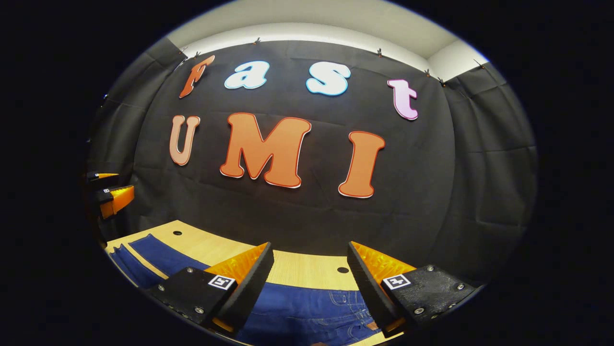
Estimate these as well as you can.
Relative to the camera, the point at (x=241, y=163) sits at a depth of 26.2 inches.
A string stretched from the point at (x=241, y=163) to the point at (x=253, y=211) would measure 10.6 inches.
The point at (x=334, y=287) appears at a camera distance of 17.2 inches.
In camera coordinates, the point at (x=352, y=114) has a depth of 24.5 inches.
Relative to the camera, the point at (x=253, y=211) sits at a depth of 27.3 inches.
